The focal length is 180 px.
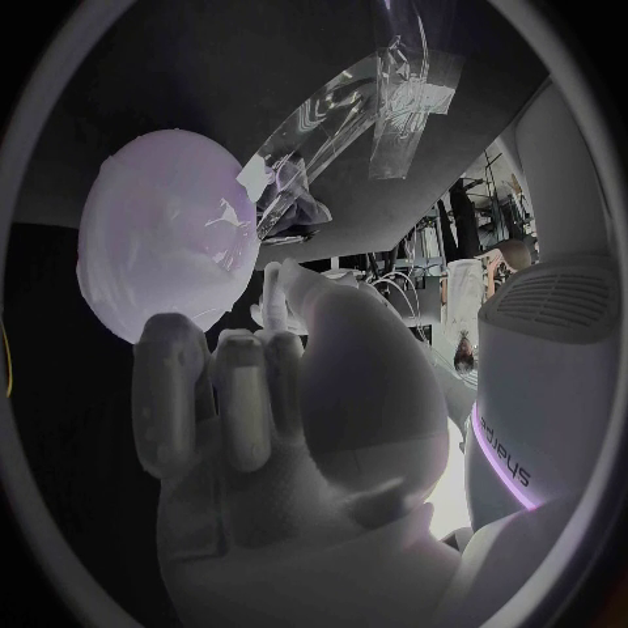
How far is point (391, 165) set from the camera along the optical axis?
7.68 inches

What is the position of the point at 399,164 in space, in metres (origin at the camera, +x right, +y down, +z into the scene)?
(0.123, -0.163, 0.190)

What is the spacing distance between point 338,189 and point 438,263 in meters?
1.28

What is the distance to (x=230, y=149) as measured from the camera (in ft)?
0.47

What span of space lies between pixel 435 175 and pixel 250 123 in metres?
0.26

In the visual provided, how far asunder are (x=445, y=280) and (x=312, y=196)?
1.41m

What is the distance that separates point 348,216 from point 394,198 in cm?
10.4

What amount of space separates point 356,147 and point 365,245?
1.347 ft

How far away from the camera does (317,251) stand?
0.59 m

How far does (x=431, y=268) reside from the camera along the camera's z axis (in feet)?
3.92

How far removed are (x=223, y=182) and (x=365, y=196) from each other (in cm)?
25.7

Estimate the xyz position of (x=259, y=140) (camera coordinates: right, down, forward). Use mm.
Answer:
(-51, -141, 143)

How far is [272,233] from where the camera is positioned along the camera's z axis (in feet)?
0.99

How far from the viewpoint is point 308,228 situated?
0.34 meters

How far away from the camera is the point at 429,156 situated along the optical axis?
0.17 metres

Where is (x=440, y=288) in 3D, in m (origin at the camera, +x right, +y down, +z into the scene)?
(1.062, -0.163, 1.201)

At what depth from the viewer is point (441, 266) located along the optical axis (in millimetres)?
1117

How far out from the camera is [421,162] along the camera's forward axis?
180 millimetres
